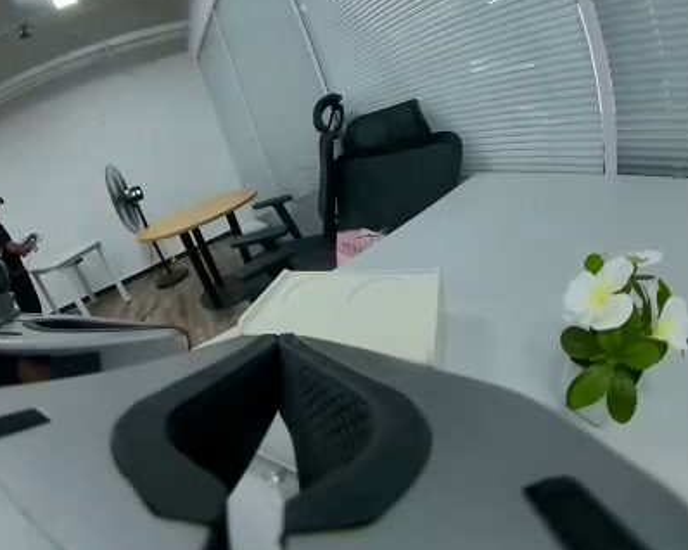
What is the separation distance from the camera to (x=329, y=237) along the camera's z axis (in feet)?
3.537

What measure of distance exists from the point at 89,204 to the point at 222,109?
6.204ft

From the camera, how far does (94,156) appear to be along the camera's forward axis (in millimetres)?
1791

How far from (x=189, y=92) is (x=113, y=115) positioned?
94.3cm

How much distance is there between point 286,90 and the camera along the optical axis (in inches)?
50.62

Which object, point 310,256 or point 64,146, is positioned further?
point 64,146

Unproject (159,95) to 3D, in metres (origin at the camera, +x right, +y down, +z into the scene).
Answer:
(-2.007, -1.949, 1.966)

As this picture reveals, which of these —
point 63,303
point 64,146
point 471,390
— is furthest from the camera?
point 63,303

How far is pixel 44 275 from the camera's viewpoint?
5.716ft

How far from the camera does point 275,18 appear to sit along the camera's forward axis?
95.9 cm

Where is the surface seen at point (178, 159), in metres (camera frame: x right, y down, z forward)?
(-1.840, -1.248, 2.344)

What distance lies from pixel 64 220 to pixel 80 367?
3428 millimetres

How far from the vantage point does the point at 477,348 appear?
322mm

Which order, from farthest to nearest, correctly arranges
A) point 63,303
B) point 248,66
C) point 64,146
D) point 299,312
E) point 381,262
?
point 63,303
point 64,146
point 248,66
point 381,262
point 299,312

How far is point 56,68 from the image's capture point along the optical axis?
40.09 inches

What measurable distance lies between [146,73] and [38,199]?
6.442 ft

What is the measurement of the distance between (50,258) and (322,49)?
3485 mm

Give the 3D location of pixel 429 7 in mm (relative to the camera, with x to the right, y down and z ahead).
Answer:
(330, -784, 558)

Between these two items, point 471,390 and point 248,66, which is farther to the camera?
point 248,66

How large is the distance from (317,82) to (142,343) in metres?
1.392

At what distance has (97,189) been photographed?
1934 mm

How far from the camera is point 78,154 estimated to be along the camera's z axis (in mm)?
1677

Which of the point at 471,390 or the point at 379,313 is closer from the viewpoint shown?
the point at 471,390
